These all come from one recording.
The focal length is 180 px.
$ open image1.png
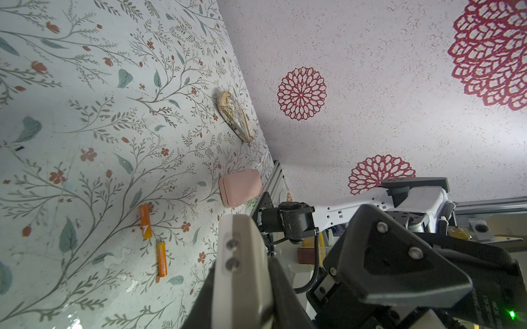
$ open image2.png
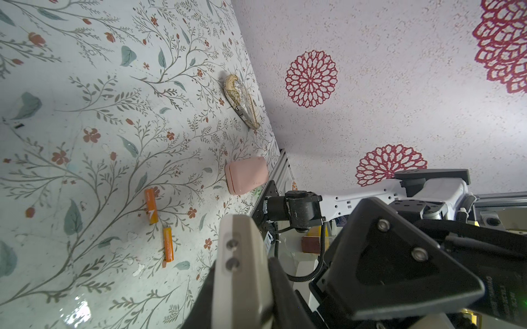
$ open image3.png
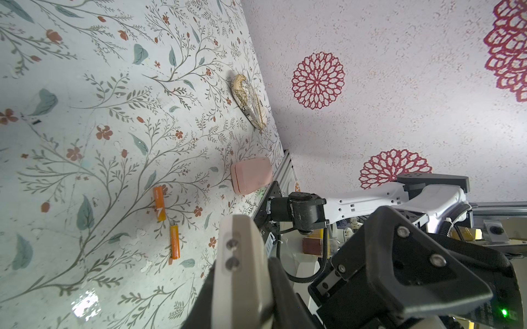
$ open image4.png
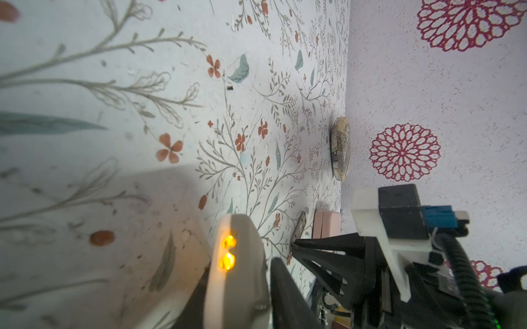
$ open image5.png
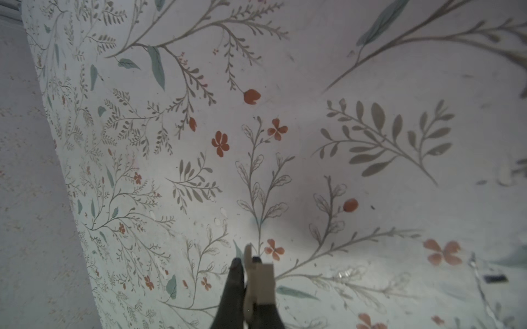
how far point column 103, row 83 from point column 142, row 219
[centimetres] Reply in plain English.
The distance is about 15.6 centimeters.
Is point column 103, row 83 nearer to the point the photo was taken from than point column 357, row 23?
Nope
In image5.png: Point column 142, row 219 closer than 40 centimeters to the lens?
Yep
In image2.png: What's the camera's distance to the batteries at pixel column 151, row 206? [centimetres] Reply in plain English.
Roughly 24.4 centimeters.
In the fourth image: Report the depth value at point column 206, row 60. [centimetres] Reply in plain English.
The depth is 10.6 centimeters.
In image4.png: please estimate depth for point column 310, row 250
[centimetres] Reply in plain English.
21.9 centimeters, roughly.
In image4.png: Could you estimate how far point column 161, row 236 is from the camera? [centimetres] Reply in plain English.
About 8.9 centimeters from the camera.
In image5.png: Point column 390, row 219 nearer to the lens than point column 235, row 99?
Yep
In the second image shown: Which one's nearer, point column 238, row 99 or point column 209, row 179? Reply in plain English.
Point column 209, row 179, by the look of it.
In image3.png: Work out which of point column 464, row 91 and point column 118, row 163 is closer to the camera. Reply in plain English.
Going with point column 118, row 163.
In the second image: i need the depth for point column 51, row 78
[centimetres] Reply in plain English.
Close to 18.5 centimeters.
